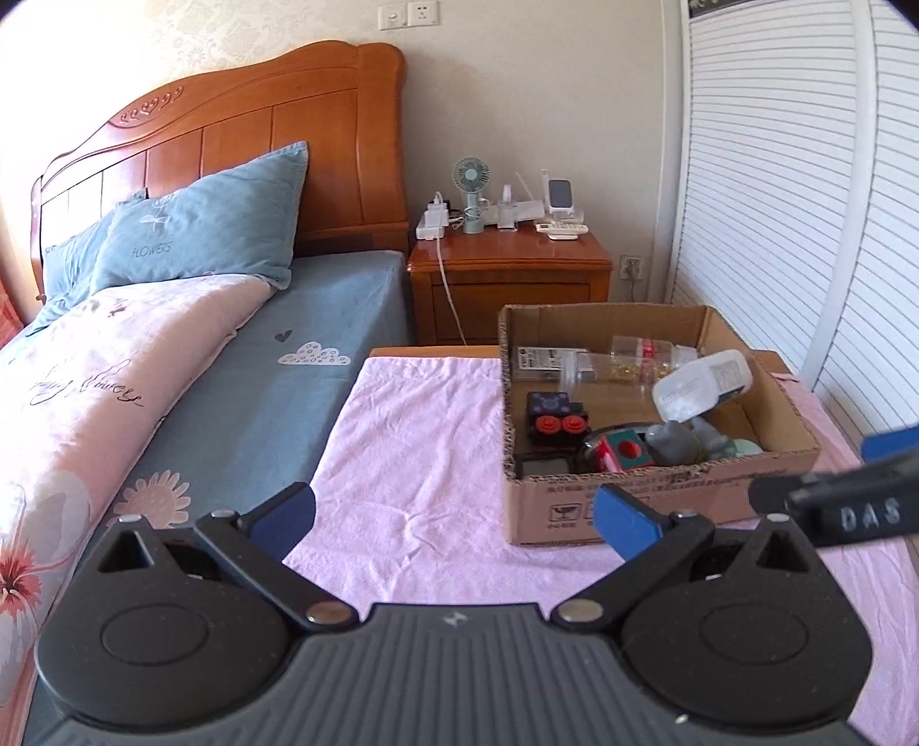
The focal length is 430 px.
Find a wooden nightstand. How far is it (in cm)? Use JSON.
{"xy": [506, 270], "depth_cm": 95.1}
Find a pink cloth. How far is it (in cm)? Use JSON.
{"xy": [414, 448], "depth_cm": 39.2}
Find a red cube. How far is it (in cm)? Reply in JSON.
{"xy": [624, 451], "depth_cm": 29.4}
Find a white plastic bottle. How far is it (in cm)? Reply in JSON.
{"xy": [704, 382], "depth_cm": 30.3}
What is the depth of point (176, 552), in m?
0.076
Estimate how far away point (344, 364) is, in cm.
68.1
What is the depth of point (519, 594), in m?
0.268
